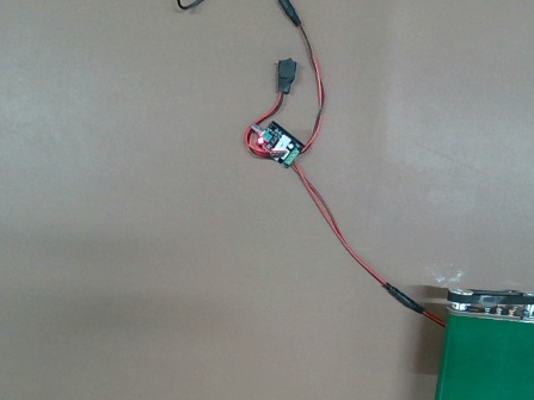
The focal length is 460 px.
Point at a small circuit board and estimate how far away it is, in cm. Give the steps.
Pixel: (276, 140)
Endpoints: (263, 131), (296, 157)
Size in pixels = sqrt((296 - 263)^2 + (157 - 131)^2) = 42 px
Physical size ≈ 4.9 cm
Depth = focal length * physical size / size in pixels = 460 * 4.9 / 42 = 53.7 cm
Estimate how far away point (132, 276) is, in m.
0.58
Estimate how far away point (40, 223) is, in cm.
57.0
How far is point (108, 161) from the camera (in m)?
0.56
